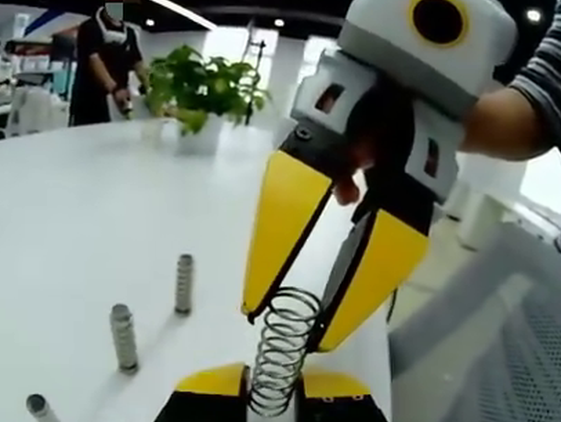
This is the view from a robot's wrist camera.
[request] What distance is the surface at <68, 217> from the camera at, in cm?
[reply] 33.2
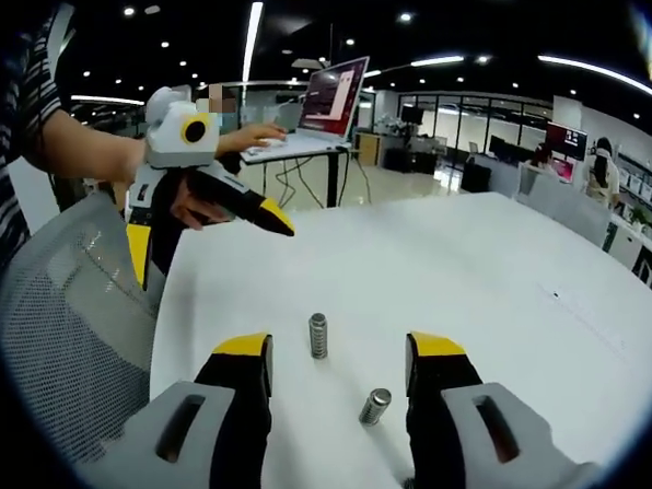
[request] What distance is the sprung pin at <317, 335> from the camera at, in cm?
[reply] 19.3
